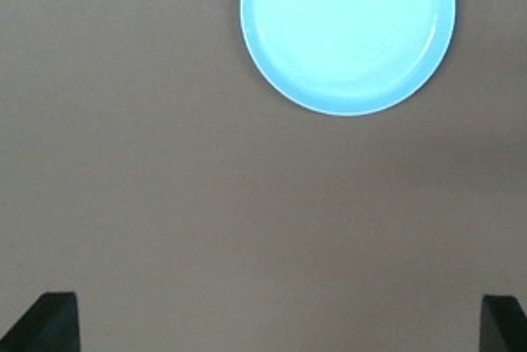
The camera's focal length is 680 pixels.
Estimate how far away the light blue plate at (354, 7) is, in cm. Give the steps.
True size ≈ 18.4 cm
Edges: (241, 7), (454, 7)
Size in pixels = 454 - 241 = 213 px
Distance from the camera = focal length · true size / size in pixels = 680 · 18.4 / 213 = 58.7 cm
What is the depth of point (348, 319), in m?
0.651
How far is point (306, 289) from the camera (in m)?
0.647
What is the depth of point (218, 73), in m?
0.617
